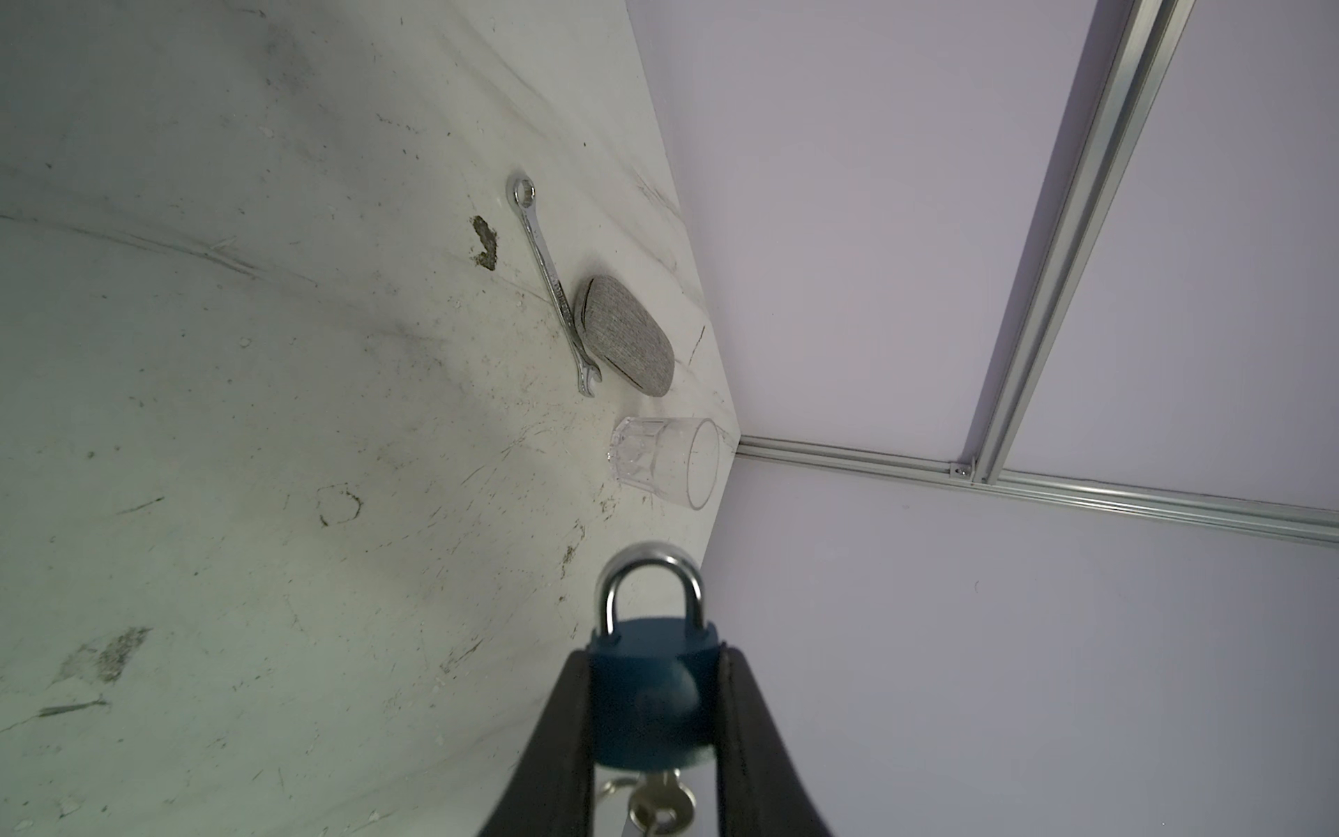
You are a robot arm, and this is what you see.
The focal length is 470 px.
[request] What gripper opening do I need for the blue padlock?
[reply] 2.4 cm.
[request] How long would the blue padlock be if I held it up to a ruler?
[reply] 3.7 cm.
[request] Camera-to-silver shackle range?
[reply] 9.5 cm.
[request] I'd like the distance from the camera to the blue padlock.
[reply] 8.5 cm.
